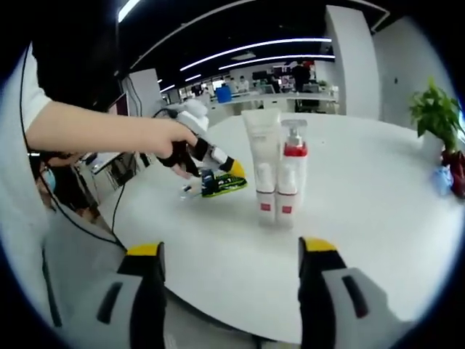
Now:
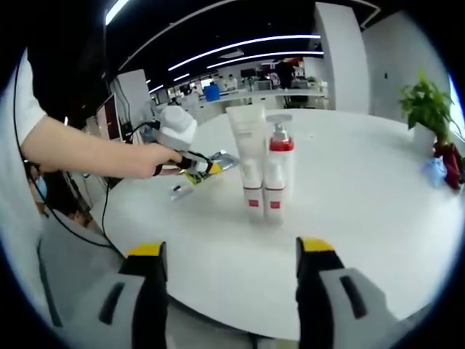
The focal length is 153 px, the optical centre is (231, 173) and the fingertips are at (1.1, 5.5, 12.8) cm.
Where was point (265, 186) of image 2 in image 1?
[278, 191]
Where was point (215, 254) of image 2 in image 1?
[224, 257]
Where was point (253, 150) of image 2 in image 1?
[267, 154]
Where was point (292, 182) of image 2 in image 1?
[304, 188]
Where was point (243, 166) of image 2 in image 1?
[256, 170]
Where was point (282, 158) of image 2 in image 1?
[296, 164]
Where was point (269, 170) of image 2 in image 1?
[282, 175]
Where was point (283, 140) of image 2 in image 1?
[297, 145]
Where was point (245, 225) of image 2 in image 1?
[256, 228]
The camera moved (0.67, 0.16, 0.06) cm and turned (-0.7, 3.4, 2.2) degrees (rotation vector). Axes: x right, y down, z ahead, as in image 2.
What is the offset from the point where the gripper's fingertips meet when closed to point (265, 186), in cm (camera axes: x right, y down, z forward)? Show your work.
Same point in image 1: (278, 191)
Lens distortion: small
Without the rotation = (278, 191) rotated by (0.7, -3.4, -2.2) degrees = (269, 187)
Parallax in x = 269 - 265 = 4 px, too small to triangulate
Estimated depth ≈ 20.8 cm
Right of the camera ≈ 4.8 cm
Down from the camera ≈ 1.8 cm
From the fingertips = (right, down, depth) - fingertips = (4.8, 1.8, 20.8) - (1.1, 5.5, 12.8) = (3.7, -3.7, 8.0) cm
Between the fingers? no
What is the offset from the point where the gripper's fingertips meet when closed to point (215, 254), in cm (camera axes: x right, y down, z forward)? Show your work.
Same point in image 1: (224, 257)
Lens distortion: too large to triangulate
Estimated depth ≈ 21.9 cm
Right of the camera ≈ -2.5 cm
Down from the camera ≈ 13.0 cm
From the fingertips = (right, down, depth) - fingertips = (-2.5, 13.0, 21.9) - (1.1, 5.5, 12.8) = (-3.6, 7.5, 9.1) cm
Between the fingers? no
